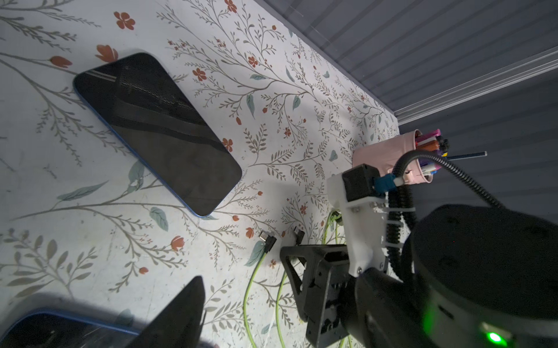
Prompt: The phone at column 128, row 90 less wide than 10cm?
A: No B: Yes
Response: B

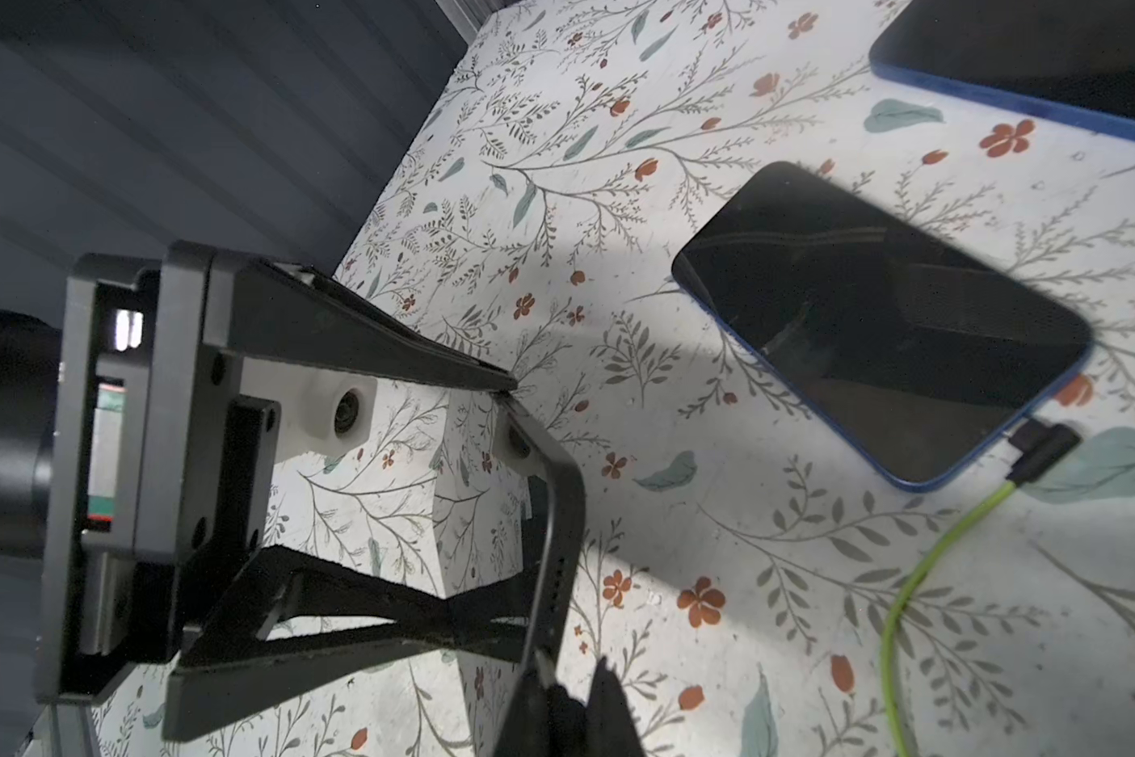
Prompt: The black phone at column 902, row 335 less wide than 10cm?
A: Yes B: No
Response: A

